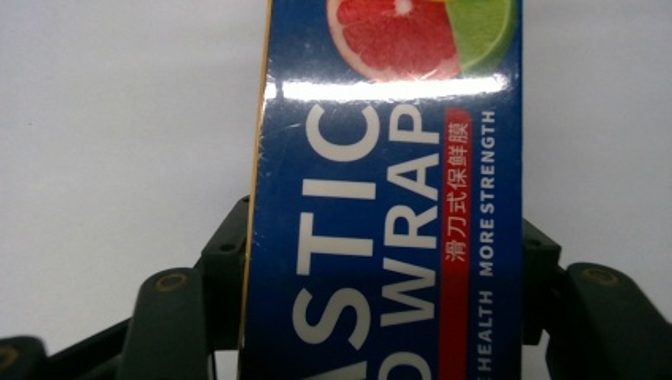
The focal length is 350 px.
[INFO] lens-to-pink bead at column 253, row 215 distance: no pink bead visible
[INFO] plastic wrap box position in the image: column 389, row 197
